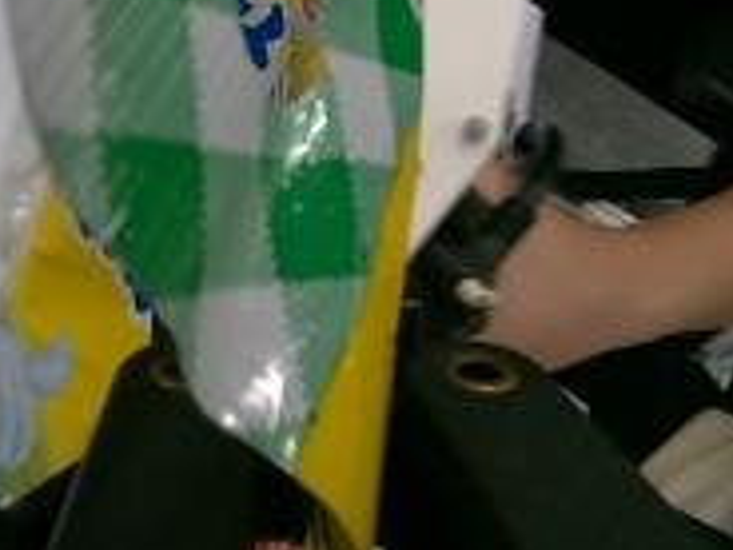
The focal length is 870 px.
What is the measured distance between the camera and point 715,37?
1.600 feet

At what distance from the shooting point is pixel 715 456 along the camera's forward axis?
454 millimetres

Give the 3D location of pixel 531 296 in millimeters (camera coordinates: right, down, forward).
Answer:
(56, 7, 322)

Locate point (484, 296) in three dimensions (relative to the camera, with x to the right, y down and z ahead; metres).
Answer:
(0.031, 0.006, 0.255)

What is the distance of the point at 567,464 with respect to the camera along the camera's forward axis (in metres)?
0.069

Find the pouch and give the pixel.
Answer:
(225,145)

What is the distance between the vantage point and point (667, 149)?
1730mm

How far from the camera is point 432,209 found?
8.49 inches

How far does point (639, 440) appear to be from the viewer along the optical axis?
0.473m

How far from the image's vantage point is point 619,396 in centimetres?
48.9

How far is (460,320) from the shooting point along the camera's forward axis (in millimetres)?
257
